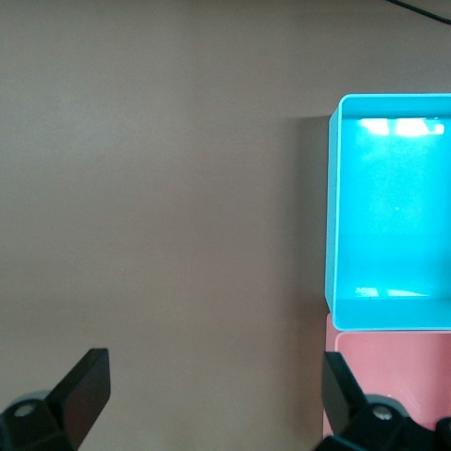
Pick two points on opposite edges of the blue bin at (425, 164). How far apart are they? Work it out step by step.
Actual size ~ 32.4 cm
Edges: (422, 328), (428, 94)
Size in pixels = sqrt((428 - 422)**2 + (328 - 94)**2) = 234 px
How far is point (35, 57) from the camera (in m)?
0.558
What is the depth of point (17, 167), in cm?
58.3
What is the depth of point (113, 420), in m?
0.644
